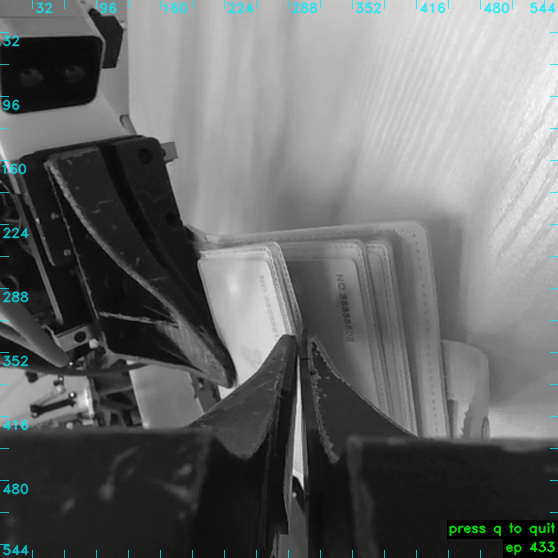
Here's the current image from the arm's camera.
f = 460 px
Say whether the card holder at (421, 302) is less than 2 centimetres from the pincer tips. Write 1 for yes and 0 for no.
0

